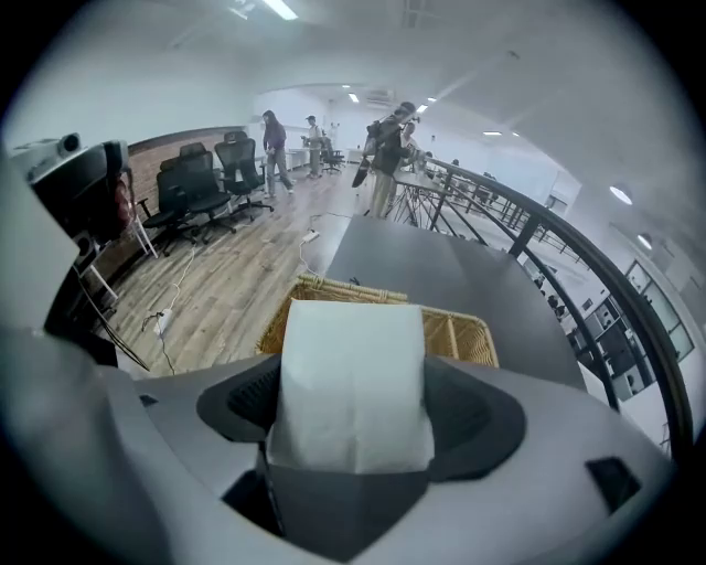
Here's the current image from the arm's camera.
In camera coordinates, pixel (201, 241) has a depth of 171 cm.
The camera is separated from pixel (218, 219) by 204 cm.
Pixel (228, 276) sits 137 cm from the camera.
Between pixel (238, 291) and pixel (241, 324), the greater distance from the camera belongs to pixel (238, 291).
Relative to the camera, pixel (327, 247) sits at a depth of 187 cm.
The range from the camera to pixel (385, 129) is 138 cm.
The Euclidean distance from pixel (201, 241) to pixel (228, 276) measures 99 cm.
